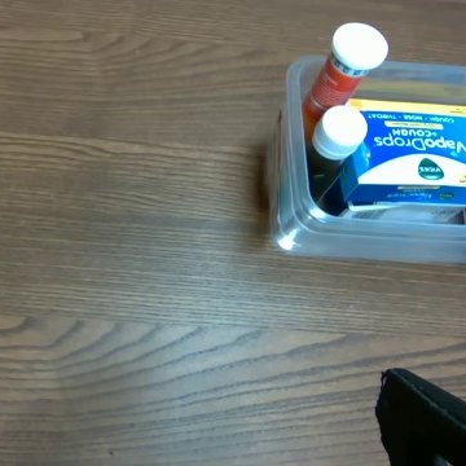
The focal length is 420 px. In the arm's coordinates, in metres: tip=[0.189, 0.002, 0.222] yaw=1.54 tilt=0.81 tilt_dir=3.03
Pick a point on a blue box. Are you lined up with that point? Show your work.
Blue box: at (421, 162)
Spot straight below the gripper: (145, 385)
Offset right in the picture ~ 0.196 m
Offset up in the picture ~ 0.155 m
Picture right, in the arm's axes = (cos(yaw), sin(yaw)) = (cos(1.54), sin(1.54)) = (0.031, 1.000)
Picture up, in the arm's axes = (-sin(yaw), cos(yaw)) = (-1.000, 0.031)
Move = offset right * picture right + offset up * picture up = 0.196 * (0.031, 1.000) + 0.155 * (-1.000, 0.031) = (-0.149, 0.201) m
New position = tip + move = (0.189, 0.002) + (-0.149, 0.201) = (0.040, 0.203) m
Length of the move = sqrt((-0.149)**2 + 0.201**2) = 0.250 m
Lined up (within 0.02 m)? 0.250 >= 0.02, so no
